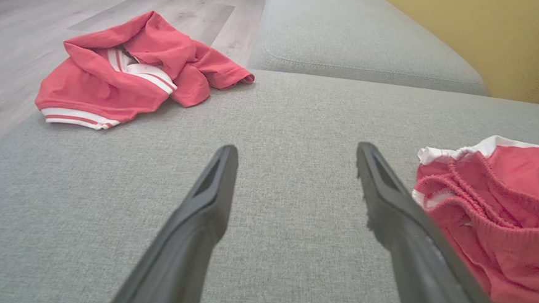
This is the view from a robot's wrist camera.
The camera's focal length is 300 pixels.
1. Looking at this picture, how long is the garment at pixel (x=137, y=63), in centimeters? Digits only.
19.6
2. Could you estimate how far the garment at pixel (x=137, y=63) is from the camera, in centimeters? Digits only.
37.6
